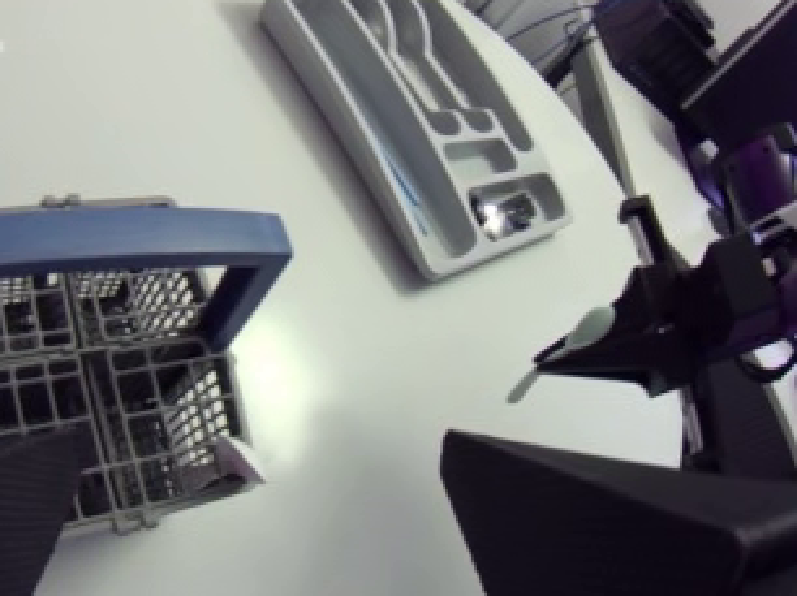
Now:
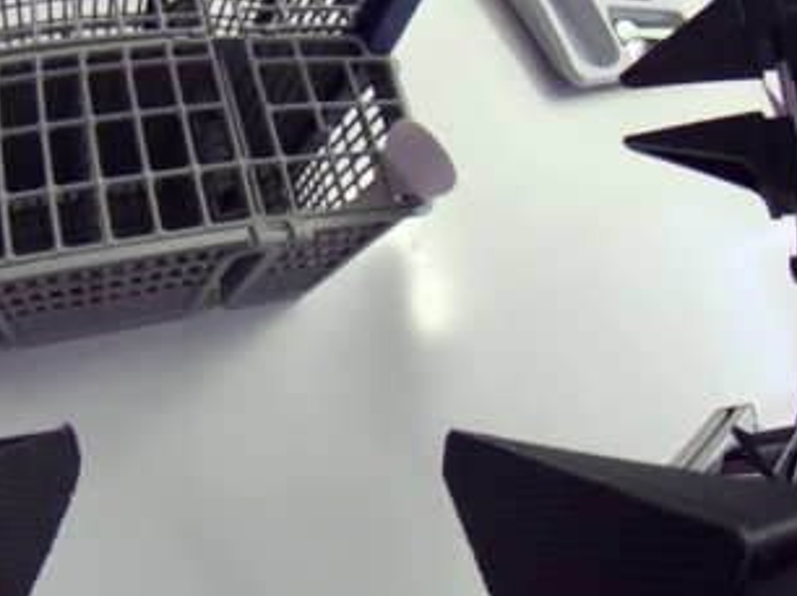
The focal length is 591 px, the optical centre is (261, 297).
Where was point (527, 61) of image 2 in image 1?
[382, 253]
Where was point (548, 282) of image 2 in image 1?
[393, 470]
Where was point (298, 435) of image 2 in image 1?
out of view
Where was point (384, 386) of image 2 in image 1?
[243, 578]
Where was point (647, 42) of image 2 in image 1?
[510, 209]
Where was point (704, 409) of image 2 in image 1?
hidden
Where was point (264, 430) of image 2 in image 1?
out of view
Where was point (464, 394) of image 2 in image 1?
[315, 577]
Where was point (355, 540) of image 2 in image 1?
out of view
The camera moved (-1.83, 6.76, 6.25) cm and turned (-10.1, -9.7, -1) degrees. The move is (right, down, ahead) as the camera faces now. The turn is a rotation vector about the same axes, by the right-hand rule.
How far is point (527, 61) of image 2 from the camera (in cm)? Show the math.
Match in image 1: (382, 253)
Lens distortion: too large to triangulate
Depth by eye ≈ 40.8 cm
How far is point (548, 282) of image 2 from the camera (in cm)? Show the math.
Match in image 1: (393, 470)
Lens distortion: too large to triangulate
Depth by eye ≈ 35.2 cm
